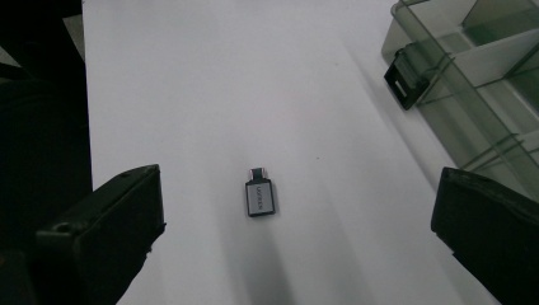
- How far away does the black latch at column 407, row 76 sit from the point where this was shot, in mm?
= 155
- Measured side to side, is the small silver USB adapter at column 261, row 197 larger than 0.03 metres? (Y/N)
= N
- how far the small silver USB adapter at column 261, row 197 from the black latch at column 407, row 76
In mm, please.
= 106
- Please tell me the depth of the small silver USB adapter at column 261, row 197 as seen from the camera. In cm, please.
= 14.8
